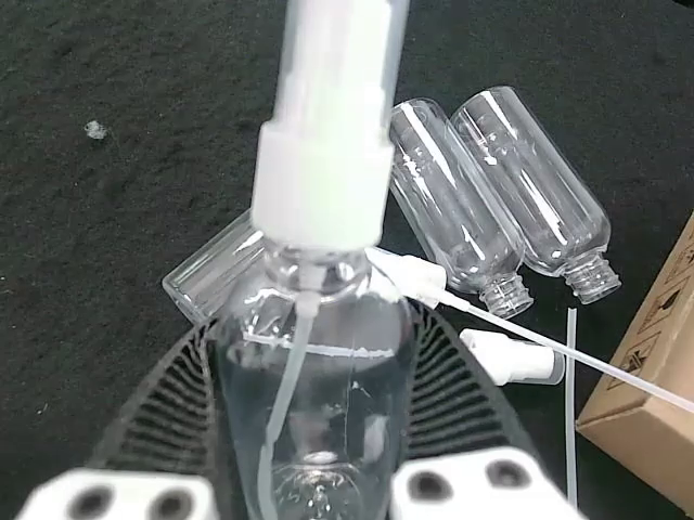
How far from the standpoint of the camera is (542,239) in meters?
0.226

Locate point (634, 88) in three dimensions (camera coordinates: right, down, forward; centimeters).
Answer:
(18.3, -10.4, 30.8)

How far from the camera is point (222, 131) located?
0.282 meters

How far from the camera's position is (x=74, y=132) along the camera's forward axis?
277 mm

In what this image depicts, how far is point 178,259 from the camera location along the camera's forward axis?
0.241 metres

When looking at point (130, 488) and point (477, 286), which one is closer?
point (130, 488)

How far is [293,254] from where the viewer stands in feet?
0.315

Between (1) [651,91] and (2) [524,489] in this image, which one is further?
(1) [651,91]

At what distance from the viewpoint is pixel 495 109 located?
0.249m

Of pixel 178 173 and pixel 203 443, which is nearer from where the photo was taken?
pixel 203 443

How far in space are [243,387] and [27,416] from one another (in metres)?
0.149

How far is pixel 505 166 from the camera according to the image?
0.236 m

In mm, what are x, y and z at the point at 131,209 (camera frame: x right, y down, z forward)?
(-108, -23, 254)

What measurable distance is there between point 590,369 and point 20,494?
0.798 ft

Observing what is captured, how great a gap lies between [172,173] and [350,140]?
0.202 m

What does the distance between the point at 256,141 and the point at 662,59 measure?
0.883ft

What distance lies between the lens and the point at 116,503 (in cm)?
7.3

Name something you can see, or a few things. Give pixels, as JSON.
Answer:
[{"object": "clear bottle", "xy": [326, 412]}]
